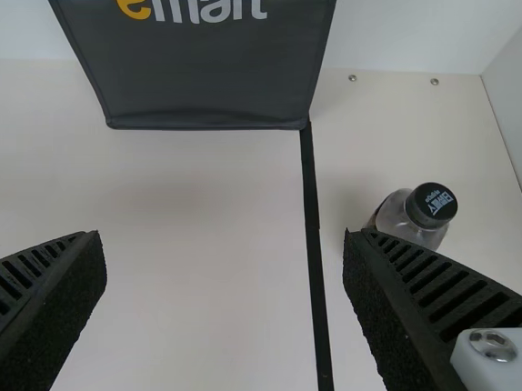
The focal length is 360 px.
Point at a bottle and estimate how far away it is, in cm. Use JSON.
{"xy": [416, 216], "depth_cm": 31.0}
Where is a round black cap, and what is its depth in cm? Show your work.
Position in the image: (432, 204)
Endpoints: (414, 222), (448, 189)
Span in the image = √((448 − 414)² + (222 − 189)²) = 47 px
Real span ≈ 4.3 cm
Depth = focal length × real span / span in the image = 360 × 4.3 / 47 = 32.9 cm
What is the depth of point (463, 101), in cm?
58.4
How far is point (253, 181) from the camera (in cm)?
50.0
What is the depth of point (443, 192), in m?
0.31
